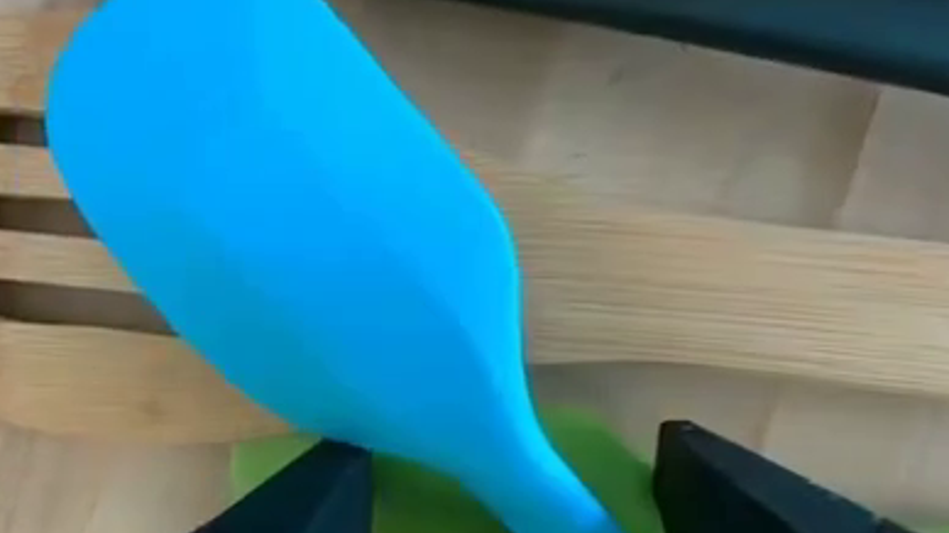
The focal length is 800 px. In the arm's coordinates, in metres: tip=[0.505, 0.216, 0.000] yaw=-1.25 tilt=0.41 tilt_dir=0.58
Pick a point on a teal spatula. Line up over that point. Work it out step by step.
Teal spatula: pixel (289, 213)
Going straight down, the gripper lands at: (534, 468)
Error right in the image ≈ -0.022 m
Error up in the image ≈ 0.028 m
Image right, in the arm's axes = (cos(yaw), sin(yaw)) = (cos(-1.25), sin(-1.25)) = (0.315, -0.949)
Image up, in the arm's axes = (-sin(yaw), cos(yaw)) = (0.949, 0.315)
Move = error right * image right + error up * image up = -0.022 * (0.315, -0.949) + 0.028 * (0.949, 0.315) = (0.020, 0.030) m
New position = tip + move = (0.505, 0.216) + (0.020, 0.030) = (0.525, 0.246) m
Distance to move = sqrt(0.020^2 + 0.030^2) = 0.036 m
Lined up before the move (within 0.02 m)? 0.036 >= 0.02, so no
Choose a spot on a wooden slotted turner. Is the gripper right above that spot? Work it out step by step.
Wooden slotted turner: pixel (781, 314)
Going straight down, the gripper lands at: (534, 468)
Error right in the image ≈ 0.030 m
Error up in the image ≈ 0.021 m
Image right, in the arm's axes = (cos(yaw), sin(yaw)) = (cos(-1.25), sin(-1.25)) = (0.315, -0.949)
Image up, in the arm's axes = (-sin(yaw), cos(yaw)) = (0.949, 0.315)
Move = error right * image right + error up * image up = 0.030 * (0.315, -0.949) + 0.021 * (0.949, 0.315) = (0.029, -0.022) m
New position = tip + move = (0.505, 0.216) + (0.029, -0.022) = (0.534, 0.194) m
Distance to move = sqrt(0.029^2 + (-0.022)^2) = 0.036 m
Lined up (within 0.02 m)? 0.036 >= 0.02, so no
